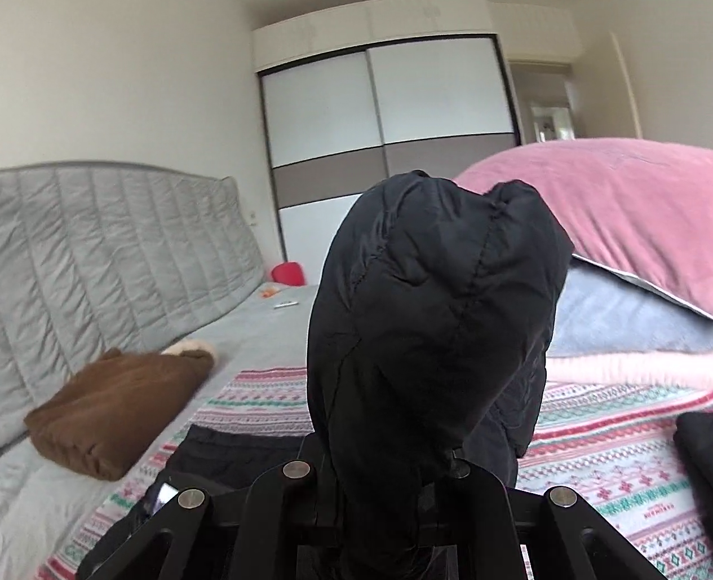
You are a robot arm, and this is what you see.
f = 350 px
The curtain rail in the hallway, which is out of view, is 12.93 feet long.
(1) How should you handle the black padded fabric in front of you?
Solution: Grip it firmly but gently and lift it slowly so the thin outer fabric doesn't snag or tear.
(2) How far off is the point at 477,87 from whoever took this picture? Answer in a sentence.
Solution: Looking through the camera, the point at 477,87 is about 2.00 m away.
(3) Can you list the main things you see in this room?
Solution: Bed, black puffy garment, pink and brown cushions or bedding, wardrobe, quilted headboard, doorway
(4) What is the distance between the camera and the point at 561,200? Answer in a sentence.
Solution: From where the picture was taken, the point at 561,200 is about 0.49 m away.
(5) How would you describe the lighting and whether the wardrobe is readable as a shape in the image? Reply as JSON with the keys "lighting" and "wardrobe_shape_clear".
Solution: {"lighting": "soft indoor light", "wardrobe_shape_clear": true}
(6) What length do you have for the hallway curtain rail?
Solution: 12.93 feet
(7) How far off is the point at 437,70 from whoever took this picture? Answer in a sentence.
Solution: The estimated depth of the point at 437,70 from the camera is 2.01 m.
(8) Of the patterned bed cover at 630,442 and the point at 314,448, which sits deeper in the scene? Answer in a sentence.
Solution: Of the patterned bed cover at 630,442 and the point at 314,448, the camera is farther from the patterned bed cover at 630,442.
